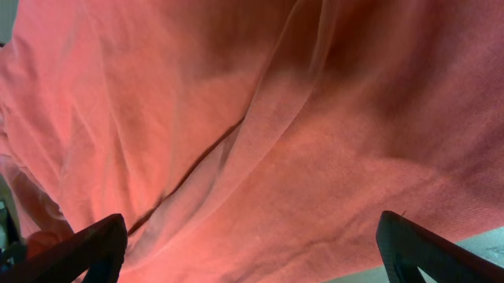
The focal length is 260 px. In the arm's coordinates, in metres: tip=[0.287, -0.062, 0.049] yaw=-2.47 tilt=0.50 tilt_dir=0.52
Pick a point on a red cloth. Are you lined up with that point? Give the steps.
Red cloth: pixel (359, 81)
Where the gripper would land: (300, 169)
Offset right in the image ≈ 0.024 m
Offset up in the image ≈ 0.051 m
Image right, in the arm's axes = (cos(yaw), sin(yaw)) = (cos(-2.47), sin(-2.47)) = (-0.783, -0.622)
Image up, in the arm's axes = (-sin(yaw), cos(yaw)) = (0.622, -0.783)
Move = offset right · image right + offset up · image up = 0.024 · (-0.783, -0.622) + 0.051 · (0.622, -0.783) = (0.013, -0.055) m
Goal = tip + move = (0.287, -0.062) + (0.013, -0.055) = (0.300, -0.117) m
Distance to move = √(0.013² + (-0.055)²) = 0.057 m
Lined up (within 0.02 m)? 0.057 ≥ 0.02, so no
